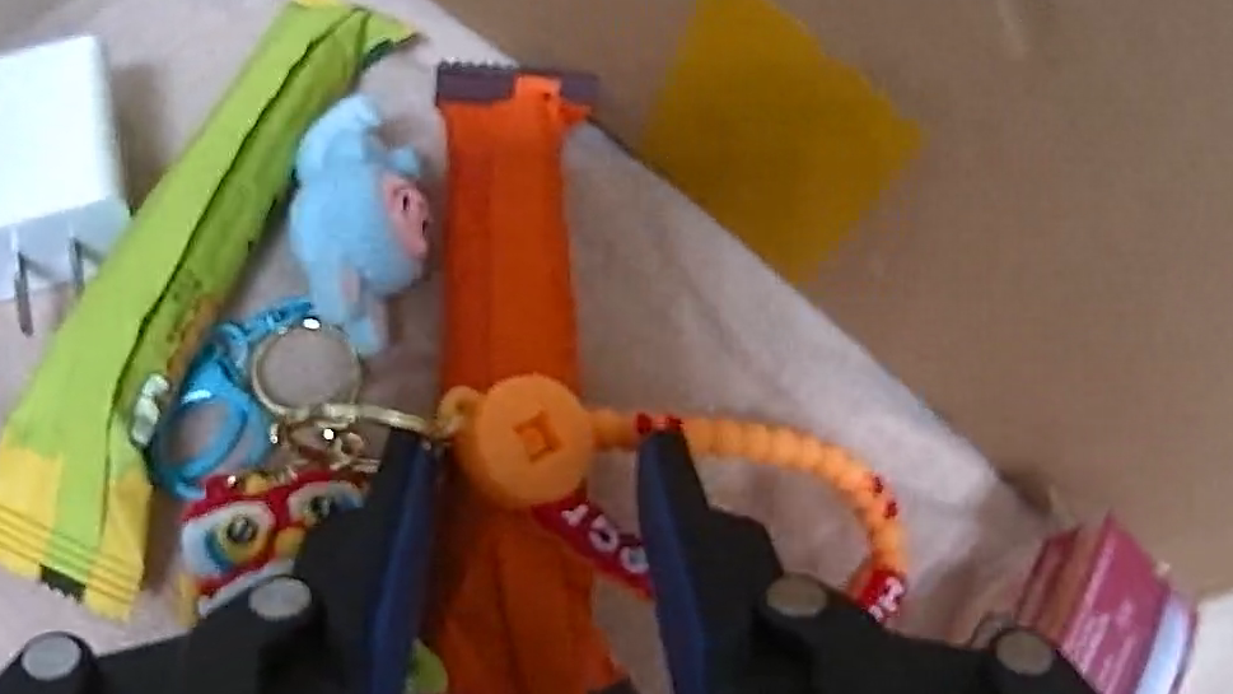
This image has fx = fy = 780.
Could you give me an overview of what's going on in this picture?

A dark gripper with two jaws is reaching over a jumble of small items on a pale surface. There are long green and orange wrappers, a light blue plush toy, a keychain with a colourful face, and an orange beaded strap with a round charm. A yellow square piece lies on the brown surface beyond, with a white plug-like block on the left and a dark red box on the right.

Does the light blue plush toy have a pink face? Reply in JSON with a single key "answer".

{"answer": "yes"}

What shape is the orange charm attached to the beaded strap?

Round, like a disc

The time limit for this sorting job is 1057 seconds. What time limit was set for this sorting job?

1057 seconds

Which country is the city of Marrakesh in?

Morocco

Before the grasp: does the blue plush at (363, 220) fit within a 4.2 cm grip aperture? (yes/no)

yes

